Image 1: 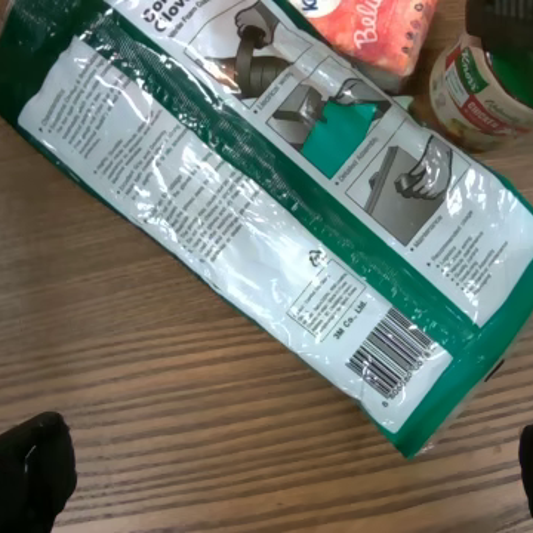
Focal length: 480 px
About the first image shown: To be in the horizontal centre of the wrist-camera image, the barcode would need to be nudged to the left.
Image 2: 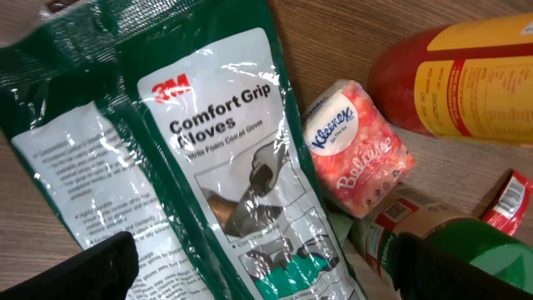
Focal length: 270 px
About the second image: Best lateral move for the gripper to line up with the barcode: right.
